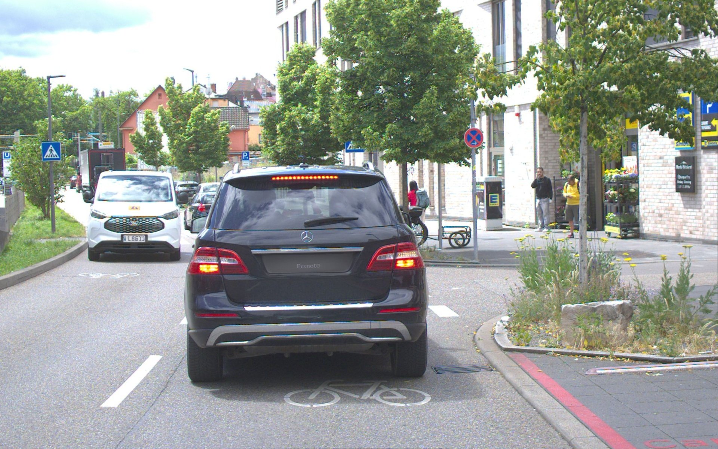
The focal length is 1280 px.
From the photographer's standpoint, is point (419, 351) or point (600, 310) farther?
point (600, 310)

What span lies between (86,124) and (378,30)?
16.1 metres

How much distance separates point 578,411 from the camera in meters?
8.63

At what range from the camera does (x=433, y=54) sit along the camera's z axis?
26.7 metres

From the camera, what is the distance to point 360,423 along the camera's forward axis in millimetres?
8491

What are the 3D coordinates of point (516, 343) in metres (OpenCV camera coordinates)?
(1.50, 1.15, 12.02)

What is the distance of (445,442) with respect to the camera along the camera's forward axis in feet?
26.0

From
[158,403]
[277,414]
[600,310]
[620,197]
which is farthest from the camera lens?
[620,197]

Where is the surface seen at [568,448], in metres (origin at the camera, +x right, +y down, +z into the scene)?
(1.26, 1.35, 7.65)

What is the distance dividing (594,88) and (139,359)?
4975 mm

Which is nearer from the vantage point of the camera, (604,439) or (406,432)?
(604,439)

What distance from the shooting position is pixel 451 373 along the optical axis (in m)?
10.8

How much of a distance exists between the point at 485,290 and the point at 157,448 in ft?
40.4

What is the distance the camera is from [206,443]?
26.1 ft

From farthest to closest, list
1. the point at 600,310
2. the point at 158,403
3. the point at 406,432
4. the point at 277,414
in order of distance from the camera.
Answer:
the point at 600,310 > the point at 158,403 > the point at 277,414 > the point at 406,432

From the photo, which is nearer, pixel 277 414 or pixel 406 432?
pixel 406 432

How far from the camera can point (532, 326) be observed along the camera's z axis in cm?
1274

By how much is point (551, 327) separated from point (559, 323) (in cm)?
25

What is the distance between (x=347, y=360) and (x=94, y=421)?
199 centimetres

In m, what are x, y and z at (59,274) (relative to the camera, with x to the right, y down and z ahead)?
(-5.29, 0.97, 22.79)

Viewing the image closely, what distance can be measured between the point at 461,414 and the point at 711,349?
2788mm

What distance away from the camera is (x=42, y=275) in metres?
21.7

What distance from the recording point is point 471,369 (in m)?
11.0
